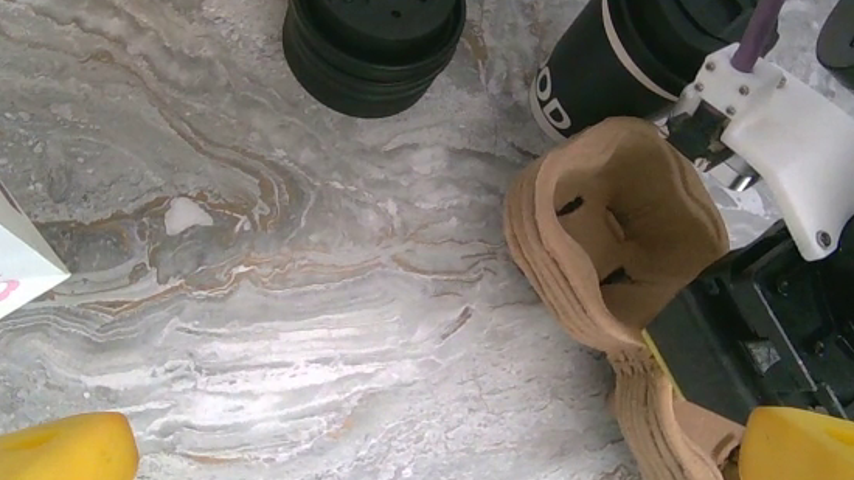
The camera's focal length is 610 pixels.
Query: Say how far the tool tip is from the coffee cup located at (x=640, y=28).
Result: 247 millimeters
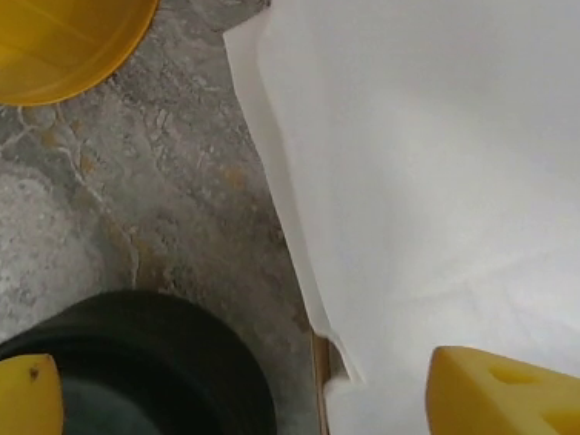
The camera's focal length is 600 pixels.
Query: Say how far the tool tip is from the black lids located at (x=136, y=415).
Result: 50 millimeters
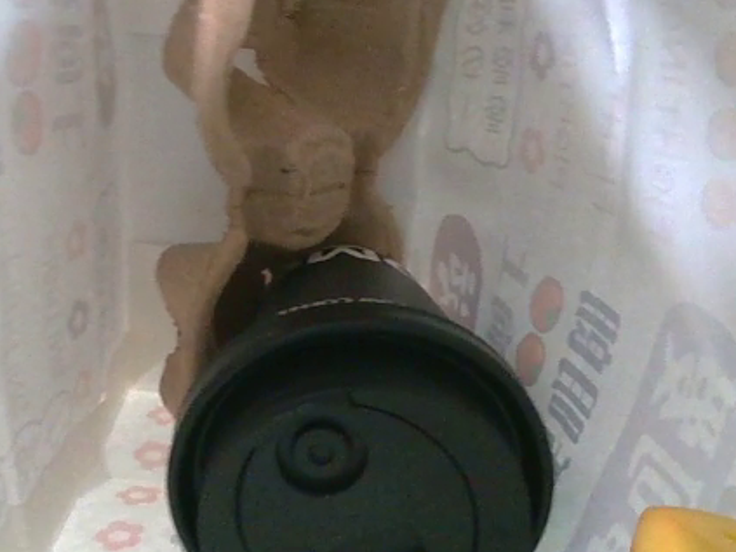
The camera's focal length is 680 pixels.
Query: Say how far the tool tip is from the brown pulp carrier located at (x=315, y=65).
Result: 171 millimeters
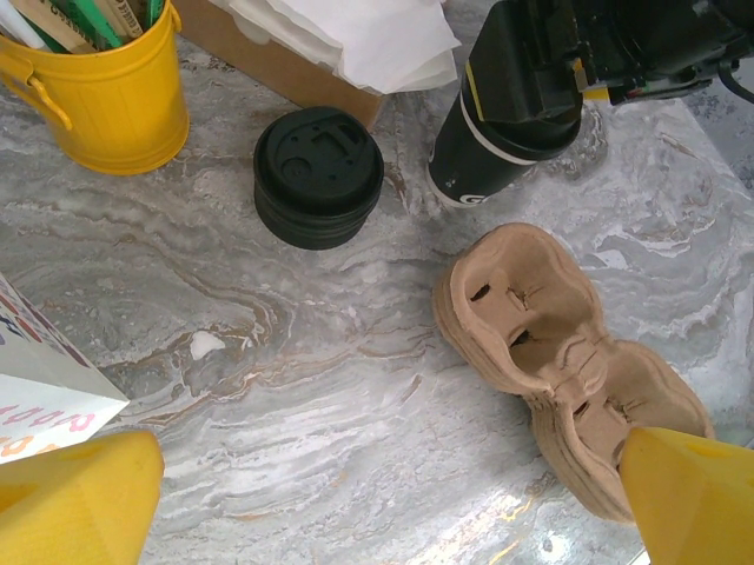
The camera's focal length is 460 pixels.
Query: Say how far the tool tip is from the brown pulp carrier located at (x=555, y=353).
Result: 242 millimeters
